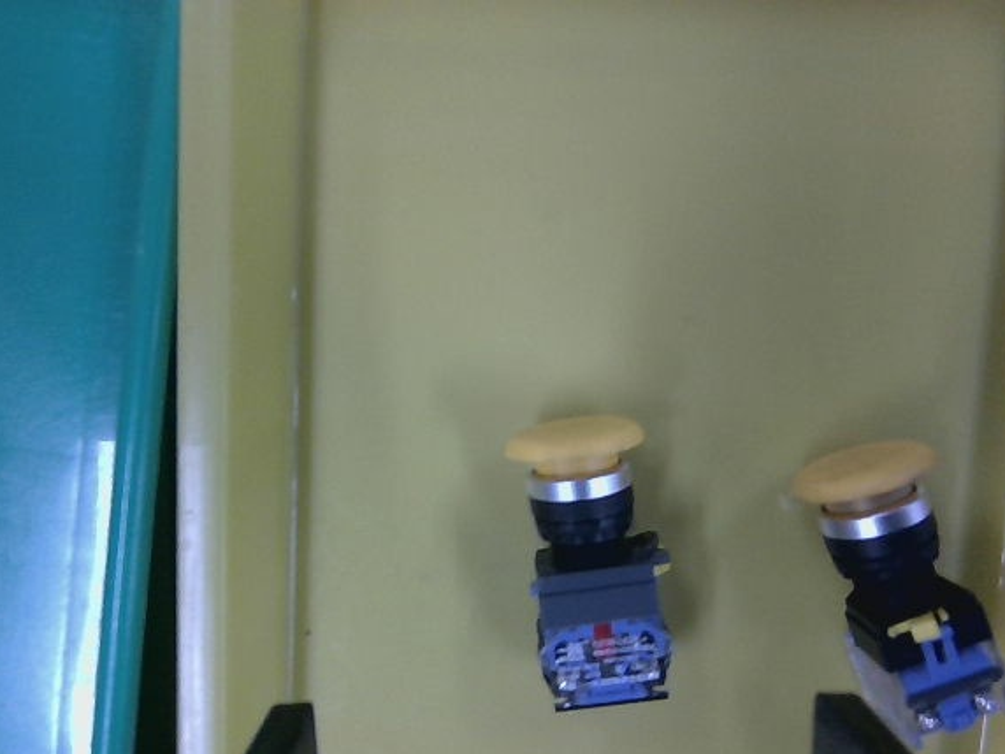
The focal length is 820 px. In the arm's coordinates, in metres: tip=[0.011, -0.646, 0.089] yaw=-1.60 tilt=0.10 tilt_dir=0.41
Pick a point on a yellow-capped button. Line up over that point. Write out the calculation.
Yellow-capped button: at (578, 447)
Where the gripper would land: (553, 627)
Gap right in the image ≈ 0.008 m
Gap up in the image ≈ 0.049 m
Image right, in the arm's axes = (cos(yaw), sin(yaw)) = (cos(-1.60), sin(-1.60)) = (-0.029, -1.000)
Image up, in the arm's axes = (-sin(yaw), cos(yaw)) = (1.000, -0.029)
Move = gap right × image right + gap up × image up = 0.008 × (-0.029, -1.000) + 0.049 × (1.000, -0.029) = (0.049, -0.009) m
Target = tip + move = (0.011, -0.646) + (0.049, -0.009) = (0.060, -0.655) m
Distance to move = √(0.049² + (-0.009)²) = 0.050 m
Already lined up (within 0.02 m)? 0.050 ≥ 0.02, so no
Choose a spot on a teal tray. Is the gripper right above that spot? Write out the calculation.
Teal tray: at (51, 88)
Where the gripper would land: (553, 627)
Gap right in the image ≈ -0.147 m
Gap up in the image ≈ 0.159 m
Image right, in the arm's axes = (cos(yaw), sin(yaw)) = (cos(-1.60), sin(-1.60)) = (-0.029, -1.000)
Image up, in the arm's axes = (-sin(yaw), cos(yaw)) = (1.000, -0.029)
Move = gap right × image right + gap up × image up = -0.147 × (-0.029, -1.000) + 0.159 × (1.000, -0.029) = (0.163, 0.142) m
Target = tip + move = (0.011, -0.646) + (0.163, 0.142) = (0.174, -0.504) m
Distance to move = √(0.163² + 0.142²) = 0.216 m
Lined up (within 0.02 m)? 0.216 ≥ 0.02, so no
